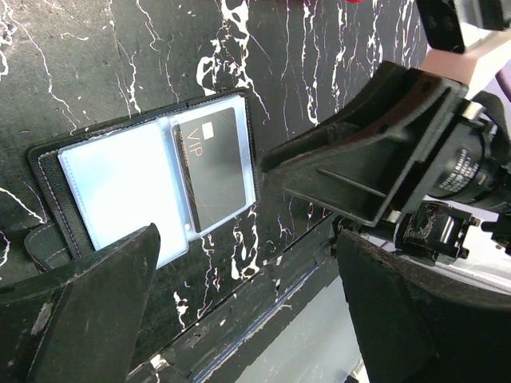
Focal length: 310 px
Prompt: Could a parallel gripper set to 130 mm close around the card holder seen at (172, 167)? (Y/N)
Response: Y

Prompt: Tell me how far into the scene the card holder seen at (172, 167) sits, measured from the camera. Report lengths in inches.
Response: 8.2 in

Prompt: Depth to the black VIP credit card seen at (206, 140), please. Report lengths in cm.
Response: 22.1 cm

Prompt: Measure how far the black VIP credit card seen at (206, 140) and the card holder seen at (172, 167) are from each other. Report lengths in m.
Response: 0.032 m

